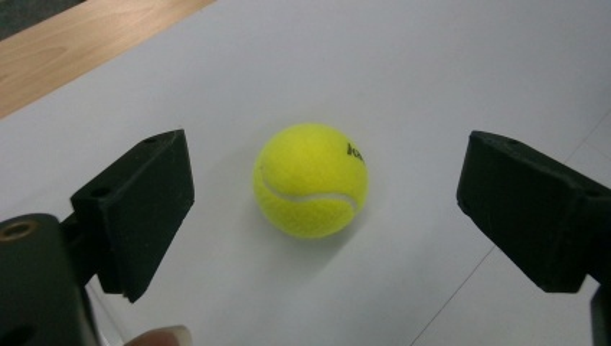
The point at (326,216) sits 0.16m from the camera.
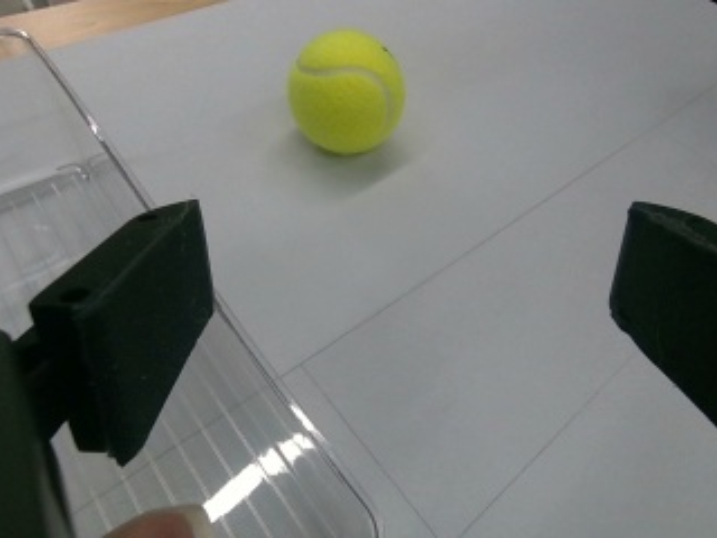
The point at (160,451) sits 0.19m from the camera.
